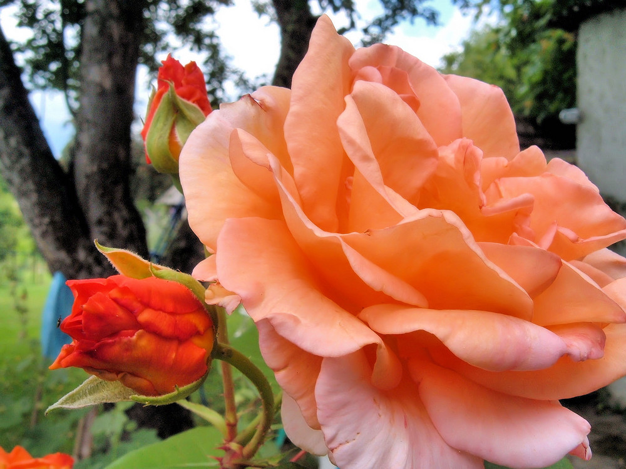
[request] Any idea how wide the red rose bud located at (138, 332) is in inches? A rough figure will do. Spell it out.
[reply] one inch
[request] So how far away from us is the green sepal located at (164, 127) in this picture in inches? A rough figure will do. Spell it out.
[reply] six inches
